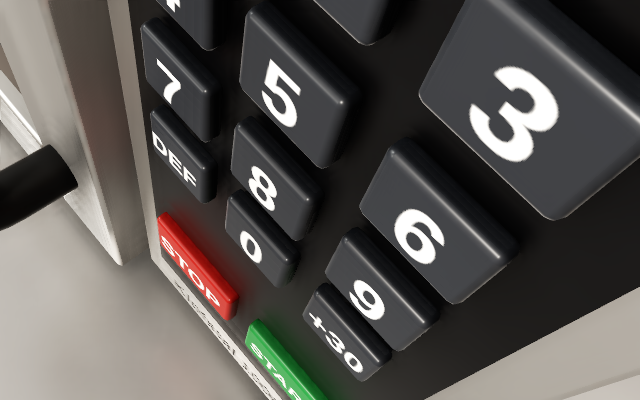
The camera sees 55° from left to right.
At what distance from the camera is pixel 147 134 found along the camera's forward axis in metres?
0.158

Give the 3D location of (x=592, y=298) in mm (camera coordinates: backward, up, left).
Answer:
(-68, -11, -30)

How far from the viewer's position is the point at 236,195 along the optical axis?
5.05 inches

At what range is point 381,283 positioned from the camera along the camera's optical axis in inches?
3.80

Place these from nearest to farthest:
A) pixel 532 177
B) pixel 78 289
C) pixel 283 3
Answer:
pixel 532 177 < pixel 283 3 < pixel 78 289

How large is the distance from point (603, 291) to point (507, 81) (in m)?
0.028

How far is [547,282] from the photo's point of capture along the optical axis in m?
0.072

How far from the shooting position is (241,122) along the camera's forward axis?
105 millimetres

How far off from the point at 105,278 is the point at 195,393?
6.6cm

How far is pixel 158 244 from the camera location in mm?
230

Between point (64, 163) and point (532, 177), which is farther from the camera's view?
point (64, 163)

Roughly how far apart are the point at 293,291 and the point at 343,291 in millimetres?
35

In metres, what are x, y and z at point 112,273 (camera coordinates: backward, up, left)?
(-0.278, -0.033, 0.094)

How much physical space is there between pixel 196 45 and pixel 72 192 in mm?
150

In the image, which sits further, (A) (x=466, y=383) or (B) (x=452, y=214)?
(A) (x=466, y=383)

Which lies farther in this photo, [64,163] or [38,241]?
[38,241]

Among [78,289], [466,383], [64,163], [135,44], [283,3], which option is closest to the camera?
[283,3]

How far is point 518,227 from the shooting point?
7.0 cm

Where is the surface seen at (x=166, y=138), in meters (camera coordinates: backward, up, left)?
(-0.135, 0.014, 0.034)

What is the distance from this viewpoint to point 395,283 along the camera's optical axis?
96mm

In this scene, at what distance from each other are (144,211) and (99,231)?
3.5 centimetres

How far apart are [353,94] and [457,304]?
0.035 metres

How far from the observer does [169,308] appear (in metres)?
0.275
